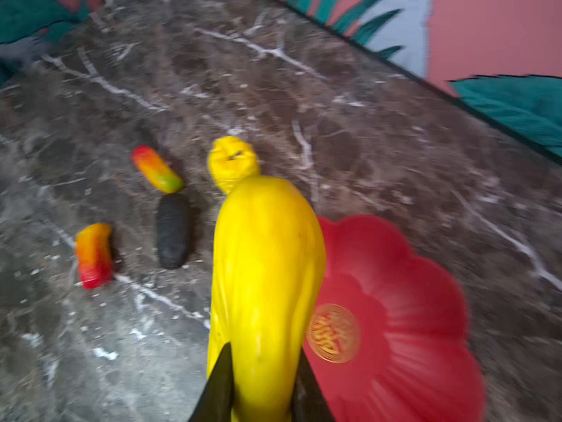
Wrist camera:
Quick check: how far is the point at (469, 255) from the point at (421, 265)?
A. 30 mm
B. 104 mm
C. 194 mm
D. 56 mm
B. 104 mm
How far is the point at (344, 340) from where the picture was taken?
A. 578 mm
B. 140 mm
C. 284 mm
C. 284 mm
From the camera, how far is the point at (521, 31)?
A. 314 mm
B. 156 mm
A. 314 mm
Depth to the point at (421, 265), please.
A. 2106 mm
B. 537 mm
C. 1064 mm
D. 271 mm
D. 271 mm
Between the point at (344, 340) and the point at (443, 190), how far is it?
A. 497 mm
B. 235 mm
B. 235 mm
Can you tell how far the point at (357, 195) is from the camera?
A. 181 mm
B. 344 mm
B. 344 mm
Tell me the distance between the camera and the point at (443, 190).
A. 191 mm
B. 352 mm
B. 352 mm
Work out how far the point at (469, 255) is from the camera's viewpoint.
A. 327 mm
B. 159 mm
A. 327 mm
